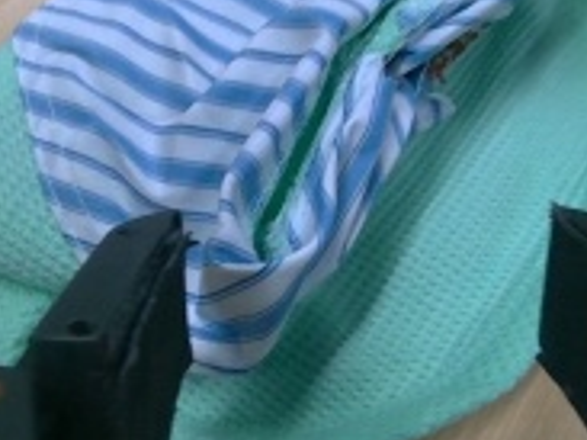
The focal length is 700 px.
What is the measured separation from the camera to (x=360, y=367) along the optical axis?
0.467ft

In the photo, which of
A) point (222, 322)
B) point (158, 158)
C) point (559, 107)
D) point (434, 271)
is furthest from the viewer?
point (559, 107)

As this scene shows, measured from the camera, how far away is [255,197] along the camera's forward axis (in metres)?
0.120

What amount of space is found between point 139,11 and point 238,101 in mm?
37

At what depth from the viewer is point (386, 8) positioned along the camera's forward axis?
145 millimetres

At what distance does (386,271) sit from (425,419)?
0.034 meters

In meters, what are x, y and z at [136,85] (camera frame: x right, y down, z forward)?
(-0.032, -0.028, 0.142)

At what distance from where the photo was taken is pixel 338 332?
0.145 m

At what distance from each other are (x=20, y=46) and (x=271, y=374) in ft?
0.297

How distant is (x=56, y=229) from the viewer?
136 mm

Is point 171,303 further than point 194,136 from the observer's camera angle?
No

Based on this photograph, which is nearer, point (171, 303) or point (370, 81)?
point (171, 303)

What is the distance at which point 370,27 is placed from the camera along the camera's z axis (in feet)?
0.472

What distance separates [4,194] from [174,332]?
6.9 centimetres

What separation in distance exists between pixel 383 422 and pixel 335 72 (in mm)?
69

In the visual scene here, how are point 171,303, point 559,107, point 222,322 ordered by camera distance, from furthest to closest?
point 559,107, point 222,322, point 171,303

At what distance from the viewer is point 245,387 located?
0.138 meters

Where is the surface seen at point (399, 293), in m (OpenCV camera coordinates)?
(0.023, 0.016, 0.151)

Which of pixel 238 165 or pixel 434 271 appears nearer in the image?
pixel 238 165

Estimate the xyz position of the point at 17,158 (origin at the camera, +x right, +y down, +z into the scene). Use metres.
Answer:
(-0.056, -0.012, 0.141)

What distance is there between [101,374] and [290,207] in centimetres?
6.9

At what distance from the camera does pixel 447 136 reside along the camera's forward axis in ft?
0.561

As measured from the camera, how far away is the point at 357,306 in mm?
148
